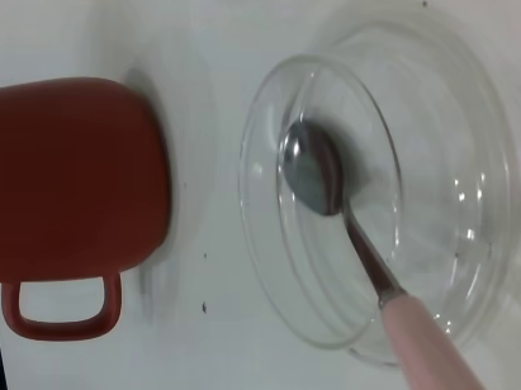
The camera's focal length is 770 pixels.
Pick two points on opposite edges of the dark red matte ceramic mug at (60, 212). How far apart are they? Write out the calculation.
Actual span ≈ 12.4 cm
Edge pixels: (42, 81), (79, 338)
Span in the image = √((79 − 42)² + (338 − 81)²) = 260 px
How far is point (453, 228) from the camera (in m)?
0.182
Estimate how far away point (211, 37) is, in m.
0.284
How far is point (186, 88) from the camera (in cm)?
31.0
